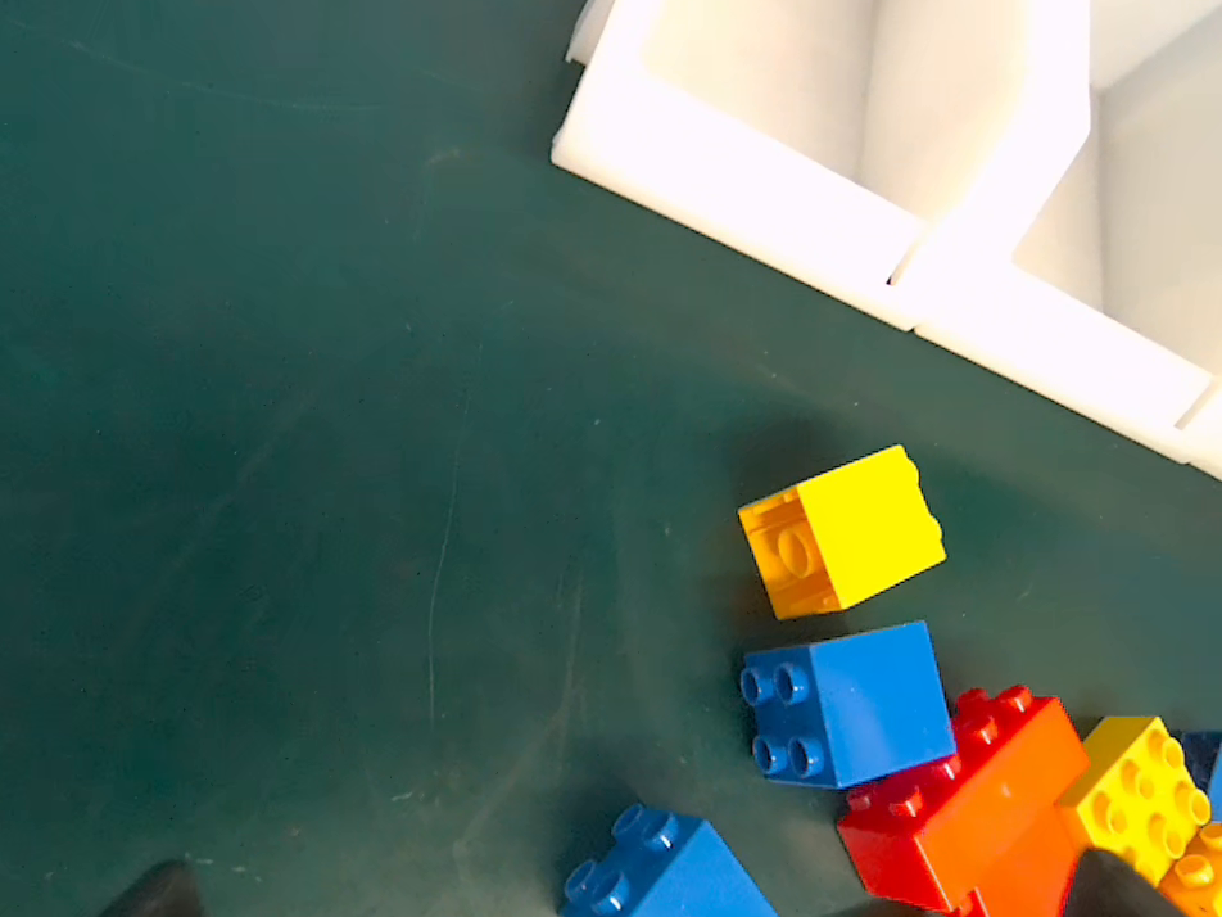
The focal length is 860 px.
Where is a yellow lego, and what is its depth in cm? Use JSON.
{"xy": [847, 538], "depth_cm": 22.3}
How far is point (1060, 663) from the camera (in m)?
0.28
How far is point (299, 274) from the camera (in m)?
0.21
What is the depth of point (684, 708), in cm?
22.2
